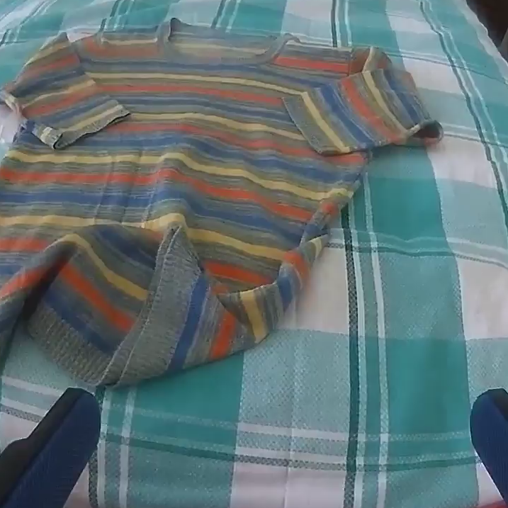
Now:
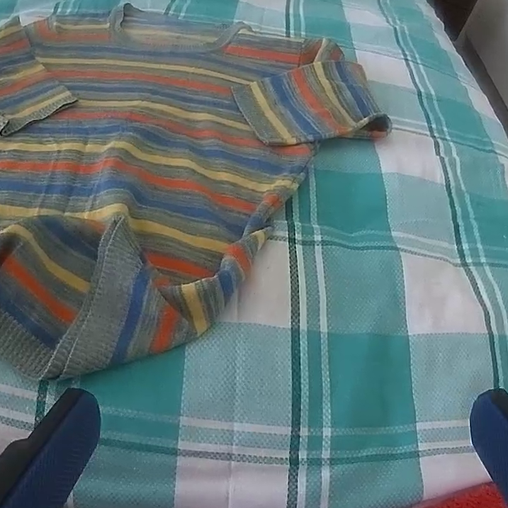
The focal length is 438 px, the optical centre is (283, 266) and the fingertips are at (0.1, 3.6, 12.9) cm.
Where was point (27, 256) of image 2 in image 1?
[84, 264]
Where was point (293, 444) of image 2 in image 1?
[351, 450]
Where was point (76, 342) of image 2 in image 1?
[134, 349]
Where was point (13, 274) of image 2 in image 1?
[70, 282]
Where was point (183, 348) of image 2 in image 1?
[241, 355]
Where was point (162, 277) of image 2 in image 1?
[221, 285]
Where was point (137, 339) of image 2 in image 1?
[195, 345]
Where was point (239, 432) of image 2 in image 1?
[297, 438]
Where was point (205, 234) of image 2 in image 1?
[263, 242]
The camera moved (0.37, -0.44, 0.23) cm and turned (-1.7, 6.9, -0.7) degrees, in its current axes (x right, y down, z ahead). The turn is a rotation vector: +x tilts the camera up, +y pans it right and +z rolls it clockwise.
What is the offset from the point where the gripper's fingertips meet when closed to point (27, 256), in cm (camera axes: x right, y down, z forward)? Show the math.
Match in image 1: (84, 264)
Lens distortion: too large to triangulate
Estimated depth ~ 26.6 cm
Right of the camera ~ -17.8 cm
Down from the camera ~ -0.8 cm
From the fingertips = (right, down, depth) - fingertips = (-17.8, -0.8, 26.6) - (0.1, 3.6, 12.9) = (-17.9, -4.4, 13.7) cm
Between the fingers? no
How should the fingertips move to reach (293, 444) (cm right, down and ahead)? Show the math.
Match in image 1: (351, 450)
Lens distortion: too large to triangulate
Estimated depth ~ 28.5 cm
Right of the camera ~ 0.7 cm
Down from the camera ~ 12.3 cm
From the fingertips = (right, down, depth) - fingertips = (0.7, 12.3, 28.5) - (0.1, 3.6, 12.9) = (0.6, 8.7, 15.6) cm
Between the fingers? no
